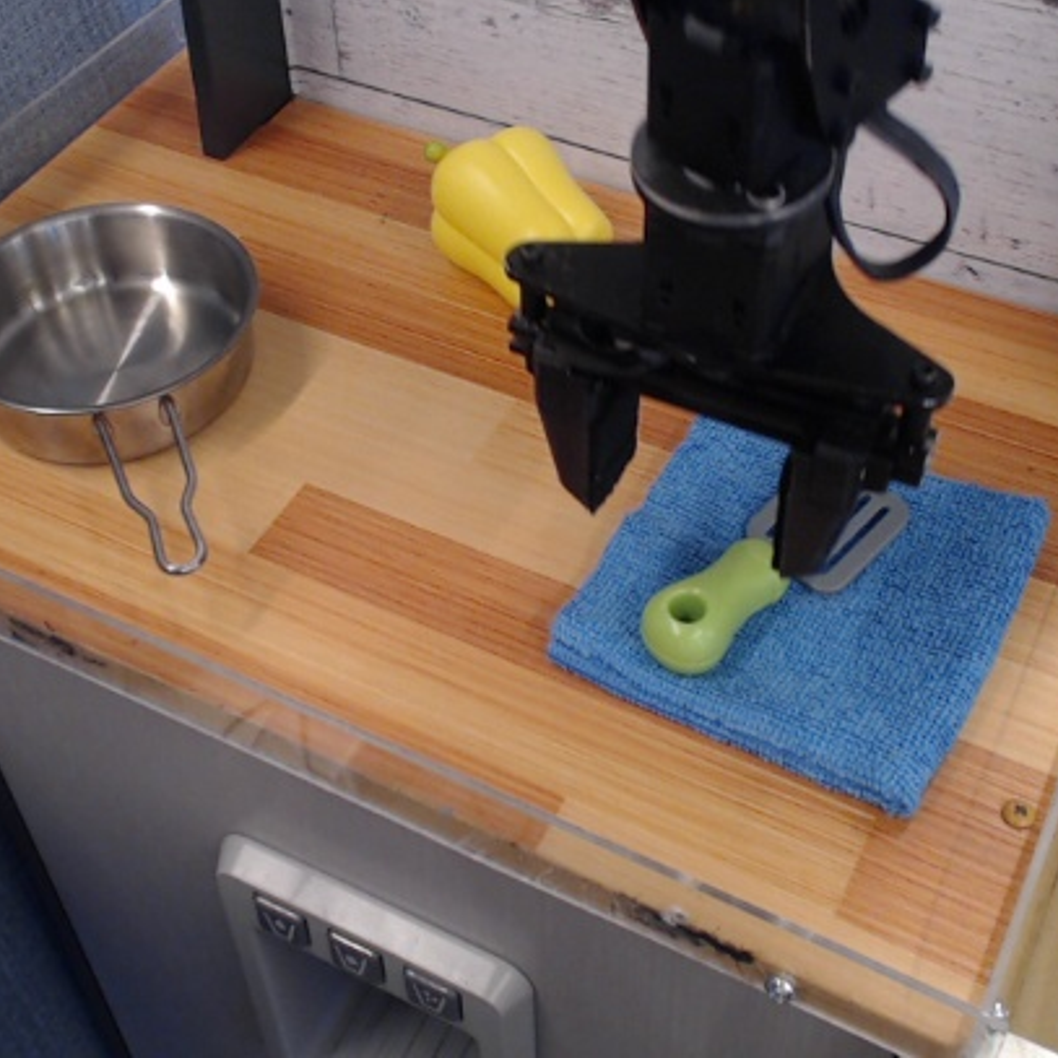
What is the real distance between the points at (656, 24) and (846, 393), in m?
0.09
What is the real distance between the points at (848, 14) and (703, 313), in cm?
7.0
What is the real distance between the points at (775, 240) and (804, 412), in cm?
5.3
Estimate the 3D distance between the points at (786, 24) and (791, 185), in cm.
3.4
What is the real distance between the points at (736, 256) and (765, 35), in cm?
5.0
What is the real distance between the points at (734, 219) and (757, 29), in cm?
3.6
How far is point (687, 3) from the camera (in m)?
0.29
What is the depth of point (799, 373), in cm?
33.2
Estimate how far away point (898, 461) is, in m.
0.34
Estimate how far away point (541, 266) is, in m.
0.36
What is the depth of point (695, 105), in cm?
29.4
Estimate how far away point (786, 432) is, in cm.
35.3
